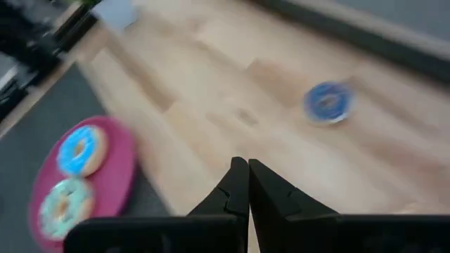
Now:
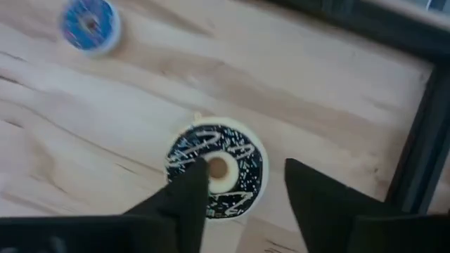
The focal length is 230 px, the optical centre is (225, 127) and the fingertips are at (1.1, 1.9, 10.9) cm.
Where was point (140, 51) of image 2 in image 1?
[359, 131]
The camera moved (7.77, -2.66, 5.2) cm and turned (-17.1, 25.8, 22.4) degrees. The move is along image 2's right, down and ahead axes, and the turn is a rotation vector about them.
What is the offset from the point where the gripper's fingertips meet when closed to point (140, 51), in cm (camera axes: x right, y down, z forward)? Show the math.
Same point in image 1: (359, 131)
Lens distortion: small
Corrected for the turn = (359, 131) rotated by (17.1, -25.8, -22.4) degrees = (228, 36)
Parallax in x = 228 - 140 = 88 px
Pixels from centre = 228 - 225 = 3 px
Depth = (focal length * move right - pixels from centre * move ahead) / parallax = (230 * 7.77 - 3 * 5.2) / 88 = (1787.1 - 15.6) / 88 = 1771.5 / 88 = 20.1 cm
Right of the camera = (x - centre x) * depth / focal length = (140 - 225) * 20.1 / 230 = -7.4 cm
Down from the camera = (y - centre y) * depth / focal length = (51 - 127) * 20.1 / 230 = -6.6 cm
Offset = (right, down, depth) - fingertips = (-7.4, -6.6, 20.1) - (1.1, 1.9, 10.9) = (-8.5, -8.5, 9.2) cm
If I closed now, would that point be between the fingertips? no
